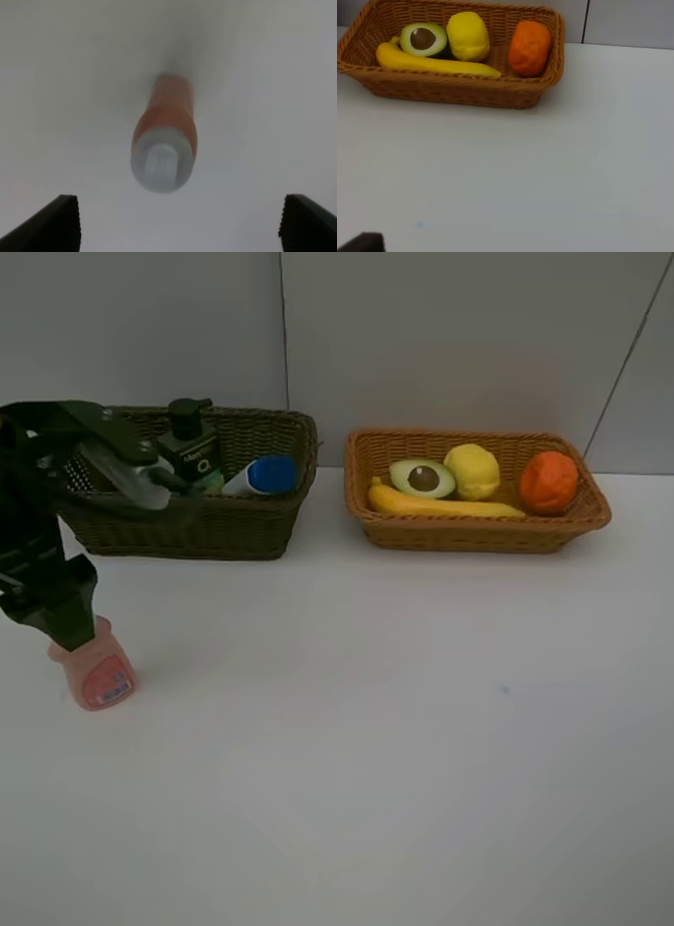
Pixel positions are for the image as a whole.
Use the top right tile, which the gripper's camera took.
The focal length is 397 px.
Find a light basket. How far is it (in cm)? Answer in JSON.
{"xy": [449, 92], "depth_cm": 52.7}
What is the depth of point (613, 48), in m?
0.677
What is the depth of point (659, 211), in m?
0.451
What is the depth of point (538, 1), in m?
0.631
